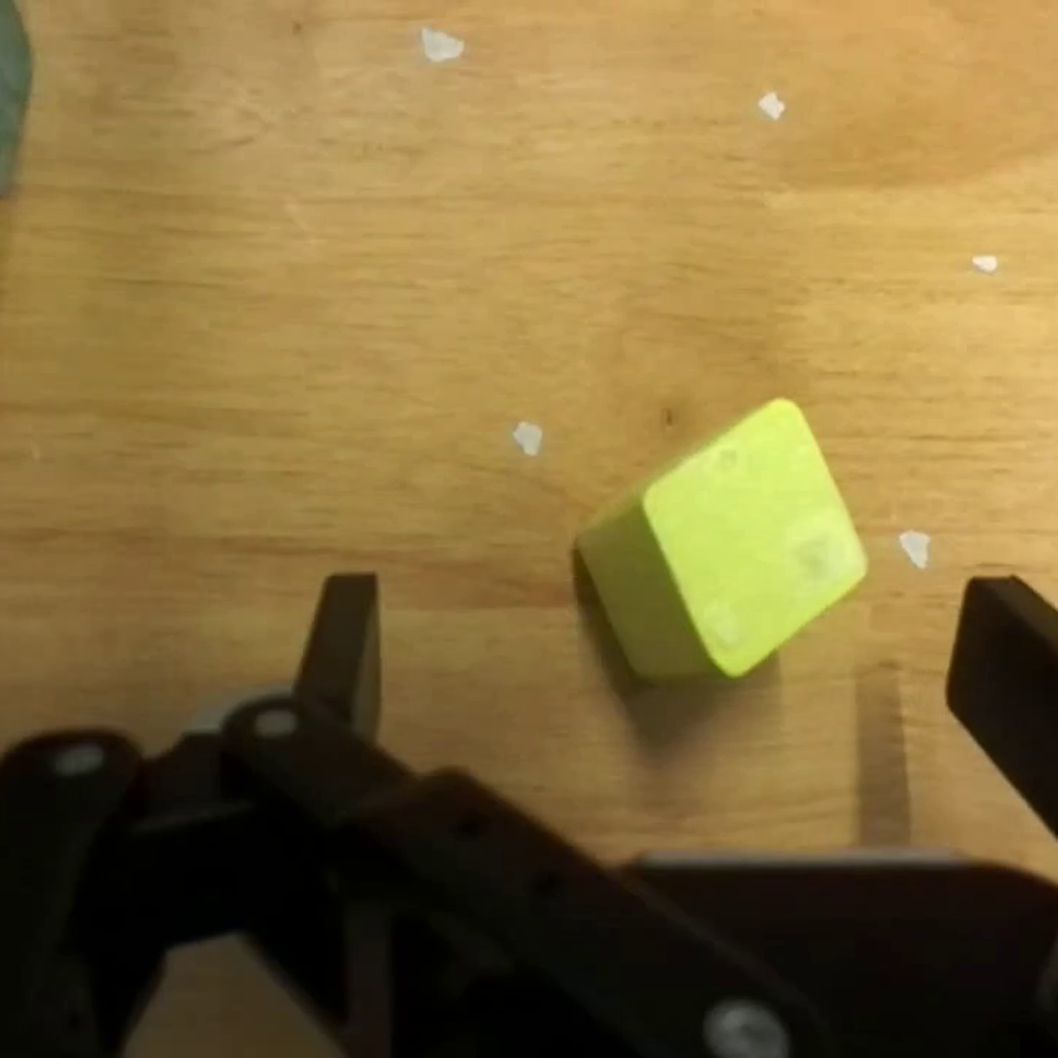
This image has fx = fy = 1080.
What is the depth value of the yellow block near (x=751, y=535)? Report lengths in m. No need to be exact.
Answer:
0.15
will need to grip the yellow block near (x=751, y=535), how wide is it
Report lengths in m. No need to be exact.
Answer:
0.04
